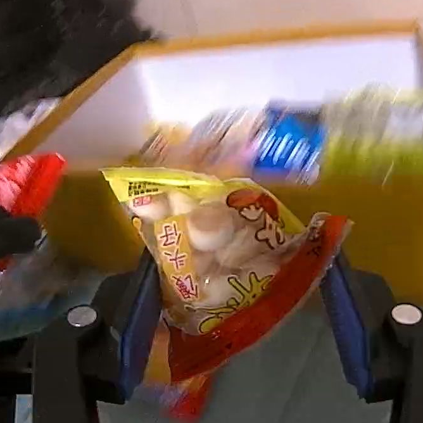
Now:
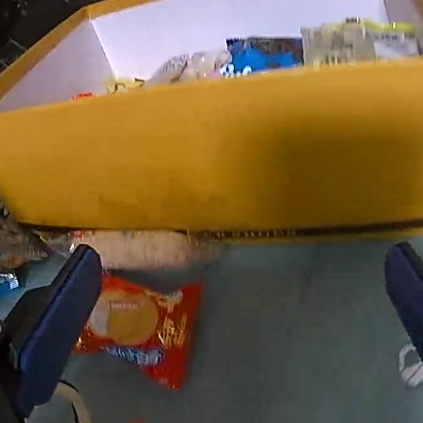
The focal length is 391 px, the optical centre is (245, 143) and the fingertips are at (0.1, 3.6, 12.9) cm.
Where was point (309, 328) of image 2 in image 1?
[313, 384]
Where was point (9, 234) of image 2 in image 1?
[48, 263]
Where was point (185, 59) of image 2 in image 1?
[226, 117]
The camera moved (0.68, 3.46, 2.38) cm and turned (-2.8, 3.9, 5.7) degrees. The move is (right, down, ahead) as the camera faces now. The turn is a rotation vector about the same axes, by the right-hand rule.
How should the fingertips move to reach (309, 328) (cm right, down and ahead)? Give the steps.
Match in image 1: (313, 384)
Lens distortion: too large to triangulate
Depth ≈ 18.7 cm
Right of the camera ≈ 3.4 cm
Down from the camera ≈ 9.7 cm
From the fingertips = (right, down, depth) - fingertips = (3.4, 9.7, 18.7) - (0.1, 3.6, 12.9) = (3.3, 6.1, 5.8) cm
Between the fingers? no
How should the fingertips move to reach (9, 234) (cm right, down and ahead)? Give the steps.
Match in image 1: (48, 263)
Lens distortion: too large to triangulate
Depth ≈ 25.2 cm
Right of the camera ≈ -17.9 cm
Down from the camera ≈ 6.9 cm
From the fingertips = (right, down, depth) - fingertips = (-17.9, 6.9, 25.2) - (0.1, 3.6, 12.9) = (-18.0, 3.3, 12.3) cm
Between the fingers? no
